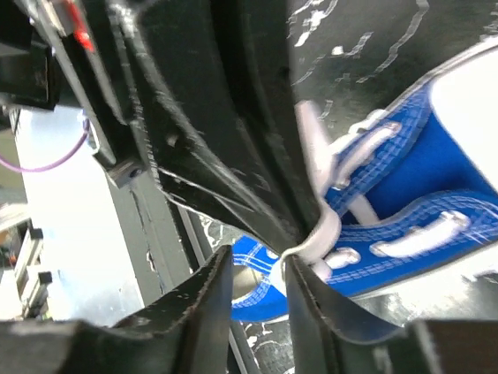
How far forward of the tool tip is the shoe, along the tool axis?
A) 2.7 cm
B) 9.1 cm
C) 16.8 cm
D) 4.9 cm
A) 2.7 cm

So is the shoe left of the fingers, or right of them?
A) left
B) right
B) right

